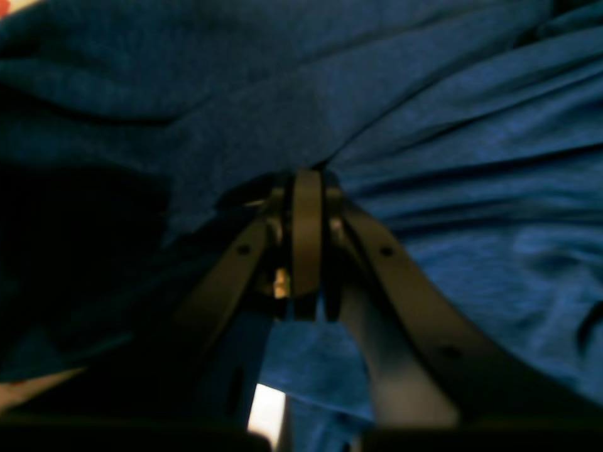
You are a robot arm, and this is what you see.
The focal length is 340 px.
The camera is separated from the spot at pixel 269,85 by 11.7 centimeters.
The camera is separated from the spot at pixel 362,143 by 13.0 centimeters.
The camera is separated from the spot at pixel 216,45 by 11.1 centimeters.
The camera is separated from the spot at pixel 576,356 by 18.6 centimeters.
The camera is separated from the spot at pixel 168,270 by 12.3 centimeters.
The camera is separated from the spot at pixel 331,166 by 12.9 centimeters.
